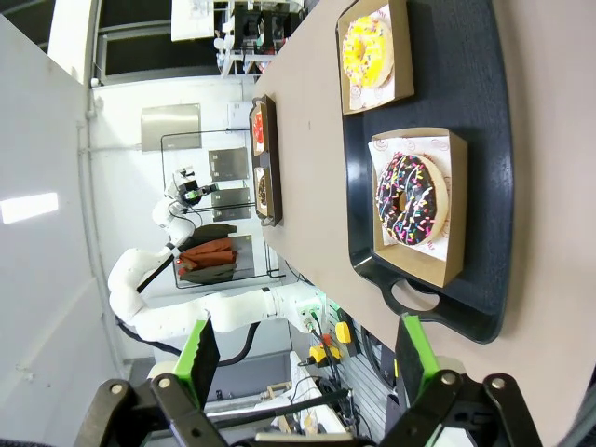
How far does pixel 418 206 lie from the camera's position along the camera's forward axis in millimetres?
309

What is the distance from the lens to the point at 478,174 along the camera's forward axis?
27.7 cm

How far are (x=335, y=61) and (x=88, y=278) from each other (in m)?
3.86

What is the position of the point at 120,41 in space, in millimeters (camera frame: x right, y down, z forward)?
(-2367, -2531, 3529)

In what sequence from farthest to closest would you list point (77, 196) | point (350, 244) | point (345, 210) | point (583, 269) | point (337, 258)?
point (77, 196) > point (337, 258) > point (345, 210) > point (350, 244) > point (583, 269)

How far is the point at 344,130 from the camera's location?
1.540 feet

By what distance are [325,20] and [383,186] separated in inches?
15.00

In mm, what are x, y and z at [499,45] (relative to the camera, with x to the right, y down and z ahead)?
(166, -155, 214)

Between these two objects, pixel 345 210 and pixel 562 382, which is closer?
pixel 562 382

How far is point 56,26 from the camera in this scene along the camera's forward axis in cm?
279.9

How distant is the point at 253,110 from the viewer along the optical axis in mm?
1044

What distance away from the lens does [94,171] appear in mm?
3669

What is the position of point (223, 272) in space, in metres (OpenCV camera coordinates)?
(-0.976, 0.510, 4.231)

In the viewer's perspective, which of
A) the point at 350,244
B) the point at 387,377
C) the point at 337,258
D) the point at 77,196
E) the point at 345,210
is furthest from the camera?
the point at 77,196

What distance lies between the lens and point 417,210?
1.021 feet

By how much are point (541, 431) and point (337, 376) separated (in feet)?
2.94

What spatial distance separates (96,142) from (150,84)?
1017 millimetres

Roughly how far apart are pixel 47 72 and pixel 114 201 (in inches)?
74.31

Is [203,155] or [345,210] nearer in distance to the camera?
[345,210]

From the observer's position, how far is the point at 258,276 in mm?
4590

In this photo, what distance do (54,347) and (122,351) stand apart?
1.68 meters

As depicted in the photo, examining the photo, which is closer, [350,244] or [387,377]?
[350,244]

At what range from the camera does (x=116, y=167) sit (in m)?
3.77
